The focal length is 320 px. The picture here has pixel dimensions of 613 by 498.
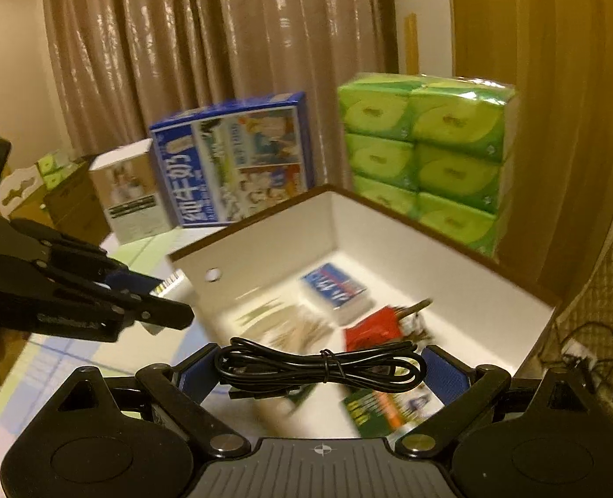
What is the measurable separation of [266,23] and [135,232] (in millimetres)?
1071

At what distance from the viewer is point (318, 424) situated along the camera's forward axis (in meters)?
0.287

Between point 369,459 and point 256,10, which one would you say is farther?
point 256,10

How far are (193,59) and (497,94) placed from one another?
1.315 meters

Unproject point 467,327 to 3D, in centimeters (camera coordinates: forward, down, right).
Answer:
(33.7, 8.8, 18.4)

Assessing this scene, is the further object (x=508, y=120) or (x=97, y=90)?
(x=97, y=90)

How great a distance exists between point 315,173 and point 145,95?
1.274 m

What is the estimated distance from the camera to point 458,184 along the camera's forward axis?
1.371ft

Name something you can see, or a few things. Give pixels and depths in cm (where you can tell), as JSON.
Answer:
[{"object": "box", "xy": [275, 247], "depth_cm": 44.6}, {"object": "bundled black cable", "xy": [321, 368]}]

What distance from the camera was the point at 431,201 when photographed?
465mm

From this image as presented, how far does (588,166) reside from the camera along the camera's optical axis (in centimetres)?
52.1

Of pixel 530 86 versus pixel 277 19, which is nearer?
pixel 530 86

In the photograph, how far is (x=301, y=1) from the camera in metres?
1.054

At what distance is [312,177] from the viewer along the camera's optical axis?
1.839 feet

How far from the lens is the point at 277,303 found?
16.55 inches

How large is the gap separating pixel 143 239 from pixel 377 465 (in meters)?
0.693

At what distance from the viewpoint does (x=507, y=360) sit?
29.9cm

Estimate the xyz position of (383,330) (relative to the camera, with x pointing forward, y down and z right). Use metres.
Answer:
(0.333, 0.086, 0.081)
